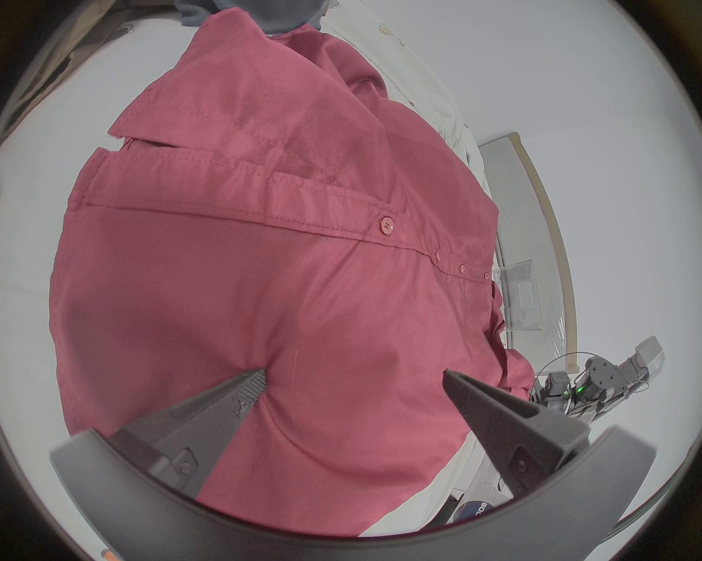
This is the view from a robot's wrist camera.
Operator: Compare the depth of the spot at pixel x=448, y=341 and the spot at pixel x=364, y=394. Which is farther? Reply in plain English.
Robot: I'd go with the spot at pixel x=448, y=341.
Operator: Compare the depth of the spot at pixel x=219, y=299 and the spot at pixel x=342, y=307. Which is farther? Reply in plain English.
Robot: I'd go with the spot at pixel x=342, y=307.
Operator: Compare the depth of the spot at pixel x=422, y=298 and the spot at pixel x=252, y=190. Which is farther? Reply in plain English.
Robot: I'd go with the spot at pixel x=422, y=298.
